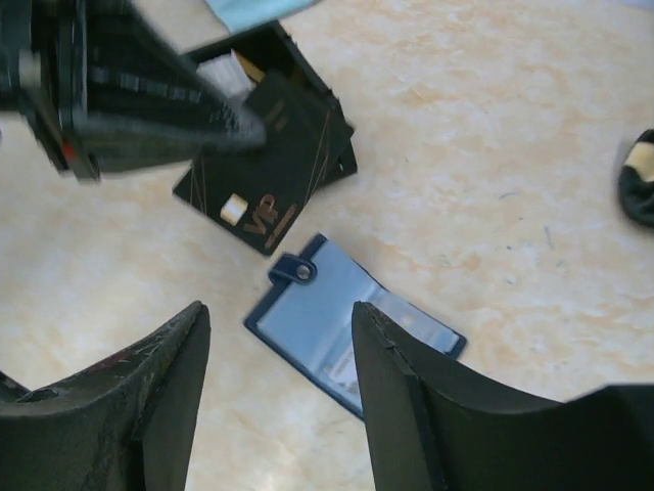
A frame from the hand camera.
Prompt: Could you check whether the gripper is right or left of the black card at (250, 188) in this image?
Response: right

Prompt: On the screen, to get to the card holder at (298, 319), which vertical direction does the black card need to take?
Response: down

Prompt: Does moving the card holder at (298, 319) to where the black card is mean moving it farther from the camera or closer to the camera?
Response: closer

